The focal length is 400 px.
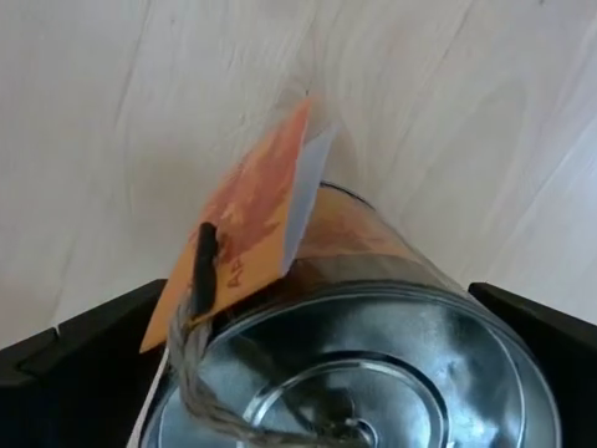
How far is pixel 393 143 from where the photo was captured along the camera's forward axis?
0.15 m

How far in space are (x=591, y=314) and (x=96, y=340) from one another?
19.5 cm

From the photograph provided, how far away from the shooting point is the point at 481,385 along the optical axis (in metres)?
0.08

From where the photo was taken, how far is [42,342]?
0.07 meters

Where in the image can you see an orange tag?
[246, 230]

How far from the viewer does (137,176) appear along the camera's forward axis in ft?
0.46

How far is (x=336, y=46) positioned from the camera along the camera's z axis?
0.14 metres

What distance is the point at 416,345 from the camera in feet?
0.24

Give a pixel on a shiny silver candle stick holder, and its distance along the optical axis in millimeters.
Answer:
[378,336], 73 millimeters

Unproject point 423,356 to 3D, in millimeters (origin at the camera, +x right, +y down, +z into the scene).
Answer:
(23, 24, 75)

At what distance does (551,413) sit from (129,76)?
0.14 m

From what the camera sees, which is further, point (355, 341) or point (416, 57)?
point (416, 57)

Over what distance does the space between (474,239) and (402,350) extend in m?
0.10

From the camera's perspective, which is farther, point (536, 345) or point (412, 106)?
point (412, 106)

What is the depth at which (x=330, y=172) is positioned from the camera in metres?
0.15

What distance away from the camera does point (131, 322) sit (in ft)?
0.27

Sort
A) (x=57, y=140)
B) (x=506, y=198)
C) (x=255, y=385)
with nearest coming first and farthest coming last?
(x=255, y=385) → (x=57, y=140) → (x=506, y=198)

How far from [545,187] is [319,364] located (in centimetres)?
13.1

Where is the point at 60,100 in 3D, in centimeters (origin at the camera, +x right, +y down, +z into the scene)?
(-7.9, -4.1, 13.0)
